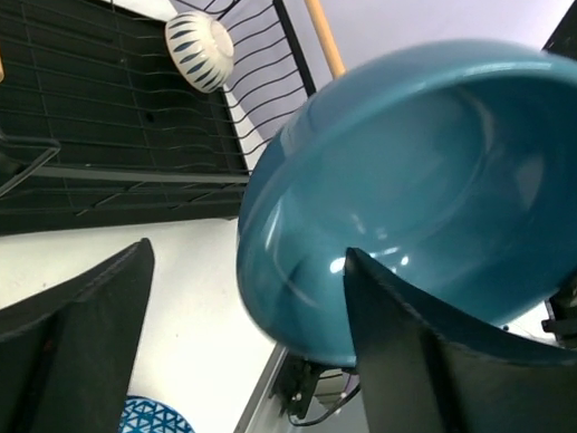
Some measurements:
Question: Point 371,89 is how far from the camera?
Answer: roughly 9.8 centimetres

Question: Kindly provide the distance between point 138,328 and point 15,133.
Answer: roughly 36.1 centimetres

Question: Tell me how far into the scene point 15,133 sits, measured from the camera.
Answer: roughly 40.1 centimetres

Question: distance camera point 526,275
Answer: roughly 15.9 centimetres

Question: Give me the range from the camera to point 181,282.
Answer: roughly 54.3 centimetres

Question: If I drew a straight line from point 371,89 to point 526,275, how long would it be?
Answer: roughly 10.2 centimetres

